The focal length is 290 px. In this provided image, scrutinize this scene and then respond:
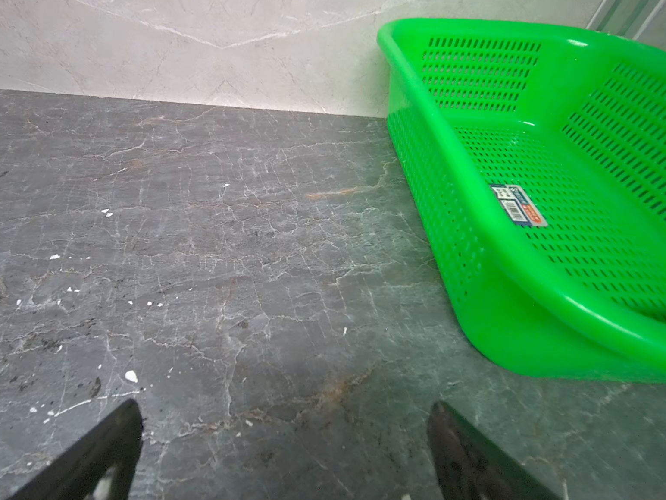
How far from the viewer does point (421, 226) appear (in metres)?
0.275

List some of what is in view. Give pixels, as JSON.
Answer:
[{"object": "green mesh basket", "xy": [473, 257]}]

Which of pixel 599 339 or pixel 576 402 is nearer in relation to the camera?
pixel 599 339

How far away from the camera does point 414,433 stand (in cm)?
16.7

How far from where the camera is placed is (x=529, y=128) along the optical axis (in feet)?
1.320

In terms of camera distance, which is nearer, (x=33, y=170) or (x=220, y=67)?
(x=33, y=170)

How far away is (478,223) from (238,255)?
0.164 metres

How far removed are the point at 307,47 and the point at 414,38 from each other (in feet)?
0.397

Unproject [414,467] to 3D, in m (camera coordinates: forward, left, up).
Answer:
(0.157, -0.040, -0.104)

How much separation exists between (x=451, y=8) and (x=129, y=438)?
0.432m

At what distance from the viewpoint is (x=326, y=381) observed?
0.578 feet

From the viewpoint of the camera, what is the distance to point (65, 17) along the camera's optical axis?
1.031 feet

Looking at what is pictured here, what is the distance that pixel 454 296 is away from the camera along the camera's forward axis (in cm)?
20.9

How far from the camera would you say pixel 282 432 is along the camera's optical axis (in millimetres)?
155

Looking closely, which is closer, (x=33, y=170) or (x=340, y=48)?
(x=33, y=170)

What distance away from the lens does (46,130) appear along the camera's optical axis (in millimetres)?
290

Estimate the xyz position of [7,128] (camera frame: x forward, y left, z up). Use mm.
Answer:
(284, 376, 132)

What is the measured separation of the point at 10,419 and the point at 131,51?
1.303 ft
